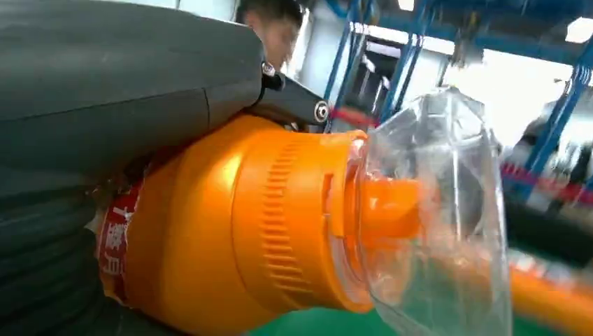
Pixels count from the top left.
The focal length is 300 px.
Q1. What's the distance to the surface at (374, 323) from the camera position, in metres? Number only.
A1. 0.29

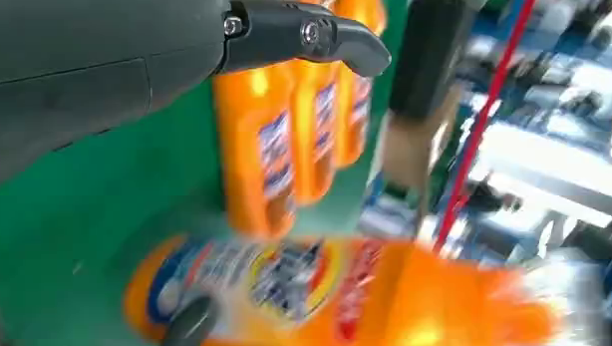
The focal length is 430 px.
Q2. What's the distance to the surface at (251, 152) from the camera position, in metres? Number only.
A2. 0.41

